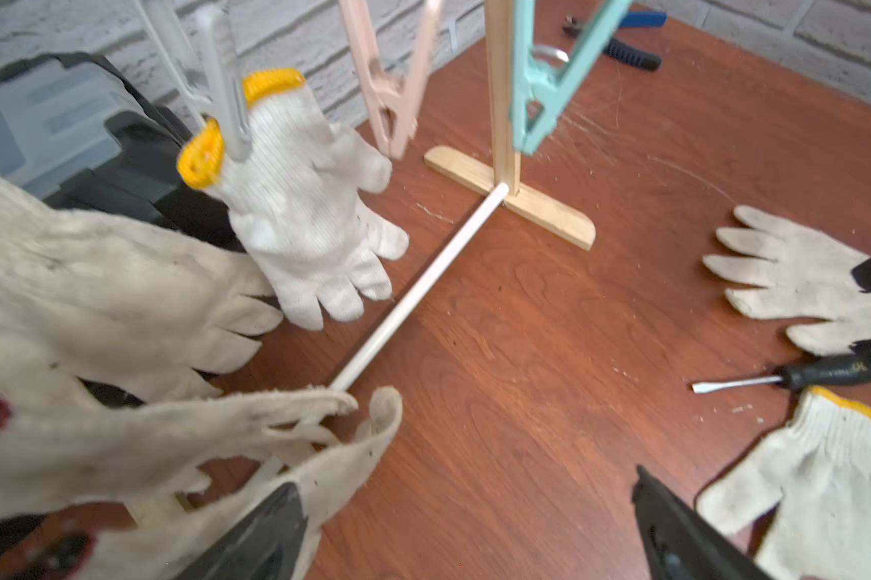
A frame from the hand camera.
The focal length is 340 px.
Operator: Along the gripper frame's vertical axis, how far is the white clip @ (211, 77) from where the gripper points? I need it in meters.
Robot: Around 0.101m up, I think.
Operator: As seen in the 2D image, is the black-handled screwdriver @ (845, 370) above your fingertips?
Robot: Yes.
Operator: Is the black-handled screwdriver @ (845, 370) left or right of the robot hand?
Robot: My answer: right.
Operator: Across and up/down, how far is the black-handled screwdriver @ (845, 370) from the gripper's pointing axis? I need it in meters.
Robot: The gripper should go 0.315m to the right and 0.091m down.
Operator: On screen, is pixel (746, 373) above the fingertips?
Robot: Yes.
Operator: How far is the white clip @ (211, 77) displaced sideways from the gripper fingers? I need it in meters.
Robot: My estimate is 0.104m to the left.
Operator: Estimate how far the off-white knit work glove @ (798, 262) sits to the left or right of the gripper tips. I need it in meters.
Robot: Close to 0.330m to the right.
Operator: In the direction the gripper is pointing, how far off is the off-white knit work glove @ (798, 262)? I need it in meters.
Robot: 0.260m.
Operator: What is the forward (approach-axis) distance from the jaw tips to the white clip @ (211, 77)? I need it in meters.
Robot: The white clip @ (211, 77) is 0.096m ahead.
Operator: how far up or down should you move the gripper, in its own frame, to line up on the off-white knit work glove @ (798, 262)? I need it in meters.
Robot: Move 0.036m down.
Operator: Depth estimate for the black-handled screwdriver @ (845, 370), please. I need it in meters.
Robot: Maybe 0.286m.
